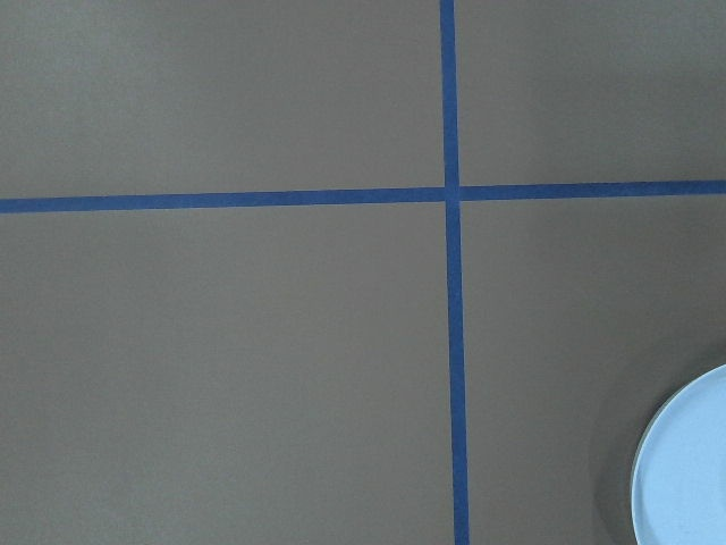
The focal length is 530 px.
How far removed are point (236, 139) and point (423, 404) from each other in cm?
22.4

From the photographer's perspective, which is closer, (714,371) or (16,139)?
(714,371)

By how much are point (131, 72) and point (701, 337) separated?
0.434 meters

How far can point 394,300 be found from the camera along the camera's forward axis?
361mm

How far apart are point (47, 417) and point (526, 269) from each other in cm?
34.9

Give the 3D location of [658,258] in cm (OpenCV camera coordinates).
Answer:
(20.0, -1.1, 35.7)

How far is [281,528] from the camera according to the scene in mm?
360

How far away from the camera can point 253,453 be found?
0.362 m

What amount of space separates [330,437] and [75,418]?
0.587 ft

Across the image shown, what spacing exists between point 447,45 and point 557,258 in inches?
6.49

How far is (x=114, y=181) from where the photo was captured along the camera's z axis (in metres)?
0.369

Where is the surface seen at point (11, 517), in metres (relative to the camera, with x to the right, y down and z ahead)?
(-0.247, 0.170, 0.367)

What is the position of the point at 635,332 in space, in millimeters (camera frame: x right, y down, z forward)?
(185, 39, 356)

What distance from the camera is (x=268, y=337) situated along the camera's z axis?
0.363 metres

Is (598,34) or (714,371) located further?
(598,34)

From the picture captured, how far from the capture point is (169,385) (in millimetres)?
365

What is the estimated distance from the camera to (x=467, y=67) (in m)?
0.364

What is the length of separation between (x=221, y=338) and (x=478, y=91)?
0.246 meters

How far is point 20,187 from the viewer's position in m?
0.371

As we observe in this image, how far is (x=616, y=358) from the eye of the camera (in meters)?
0.356
